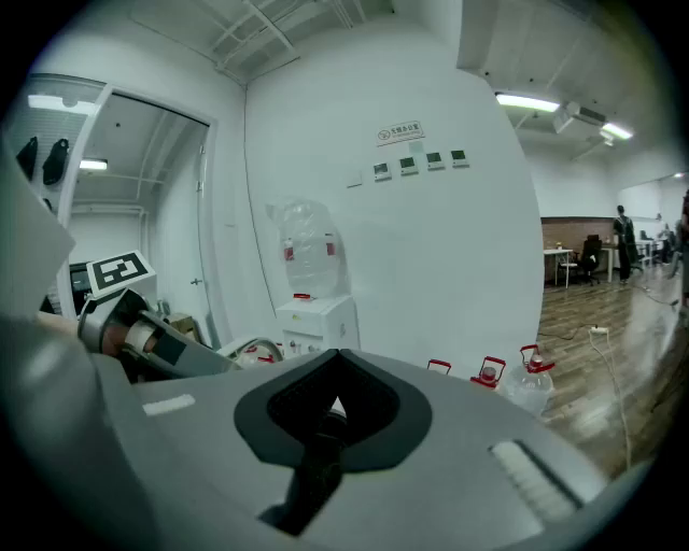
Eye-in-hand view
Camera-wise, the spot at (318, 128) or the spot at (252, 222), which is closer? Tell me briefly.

the spot at (318, 128)

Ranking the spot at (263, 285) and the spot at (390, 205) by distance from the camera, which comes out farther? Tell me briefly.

Looks like the spot at (263, 285).

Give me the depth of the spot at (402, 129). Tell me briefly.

24.3 inches or so.

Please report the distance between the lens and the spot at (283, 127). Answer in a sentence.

The camera is 32.9 inches from the spot at (283, 127).

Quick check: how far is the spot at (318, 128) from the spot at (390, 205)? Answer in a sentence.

My estimate is 25.5 inches.

